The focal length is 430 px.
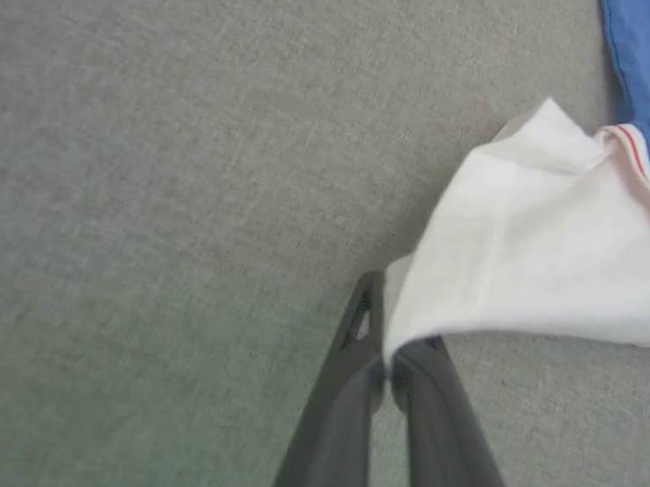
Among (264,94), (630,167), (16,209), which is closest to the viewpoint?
(16,209)

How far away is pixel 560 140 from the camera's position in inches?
5.61

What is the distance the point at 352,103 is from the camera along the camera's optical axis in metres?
0.13

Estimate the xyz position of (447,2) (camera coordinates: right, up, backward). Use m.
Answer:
(0.046, 0.091, -0.156)

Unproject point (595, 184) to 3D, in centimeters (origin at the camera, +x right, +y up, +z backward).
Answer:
(9.7, 2.2, -14.3)

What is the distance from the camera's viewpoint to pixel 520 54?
0.537 feet

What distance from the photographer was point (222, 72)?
0.395 feet

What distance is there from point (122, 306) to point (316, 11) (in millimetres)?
103

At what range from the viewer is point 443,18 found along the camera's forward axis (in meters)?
0.15

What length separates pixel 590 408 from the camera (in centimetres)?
14.1

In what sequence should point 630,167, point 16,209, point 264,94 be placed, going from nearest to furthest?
1. point 16,209
2. point 264,94
3. point 630,167

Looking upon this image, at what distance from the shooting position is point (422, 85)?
14.2cm

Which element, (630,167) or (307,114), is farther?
(630,167)

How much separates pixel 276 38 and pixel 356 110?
0.03 meters

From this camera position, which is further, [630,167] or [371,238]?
[630,167]

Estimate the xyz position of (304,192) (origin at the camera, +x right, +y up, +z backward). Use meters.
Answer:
(-0.006, 0.014, -0.121)

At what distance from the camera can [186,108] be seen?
0.377 feet

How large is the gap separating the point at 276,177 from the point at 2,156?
0.06 metres

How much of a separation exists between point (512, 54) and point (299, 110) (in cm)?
9.6

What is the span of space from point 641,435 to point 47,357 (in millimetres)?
195

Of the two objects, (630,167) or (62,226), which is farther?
(630,167)

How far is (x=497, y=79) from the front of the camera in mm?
155
